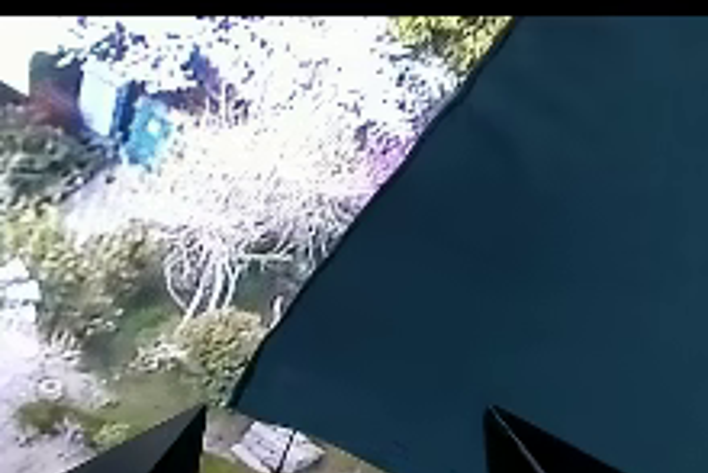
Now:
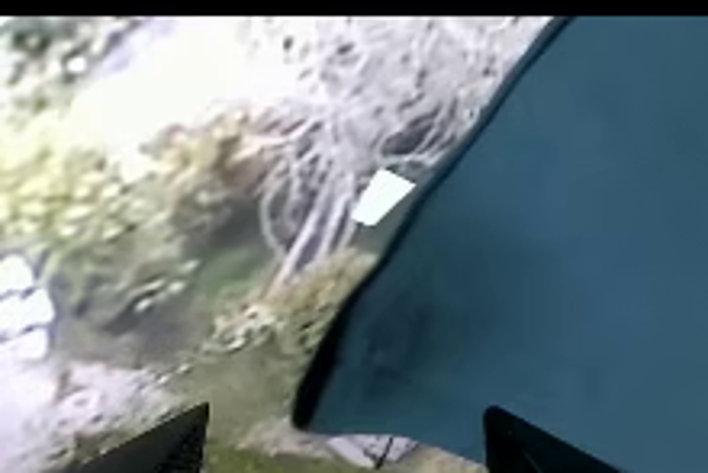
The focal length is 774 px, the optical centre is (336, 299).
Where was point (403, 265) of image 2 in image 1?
[309, 324]
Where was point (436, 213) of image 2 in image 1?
[328, 295]
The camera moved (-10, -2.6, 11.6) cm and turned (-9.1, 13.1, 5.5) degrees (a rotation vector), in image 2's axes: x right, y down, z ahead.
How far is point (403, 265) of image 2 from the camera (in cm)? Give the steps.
Match in image 1: (309, 324)
Lens distortion: small
Corrected for the turn = (309, 324) rotated by (9.1, -13.1, -5.5) degrees = (123, 210)
Parallax in x = 123 - 403 = -280 px
Pixels from centre = 123 - 336 = -213 px
Depth = (focal length · move right - pixels from centre · move ahead) / parallax = (774 · (-10) - (-213) · 11.6) / (-280) = (-7740 - (-2470.8)) / (-280) = -5269.2 / (-280) = 18.8 cm
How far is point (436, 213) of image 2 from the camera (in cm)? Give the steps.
Match in image 1: (328, 295)
Lens distortion: small
Corrected for the turn = (328, 295) rotated by (9.1, -13.1, -5.5) degrees = (139, 178)
Parallax in x = 139 - 436 = -297 px
Pixels from centre = 139 - 336 = -197 px
Depth = (focal length · move right - pixels from centre · move ahead) / parallax = (774 · (-10) - (-197) · 11.6) / (-297) = (-7740 - (-2285.2)) / (-297) = -5454.8 / (-297) = 18.4 cm
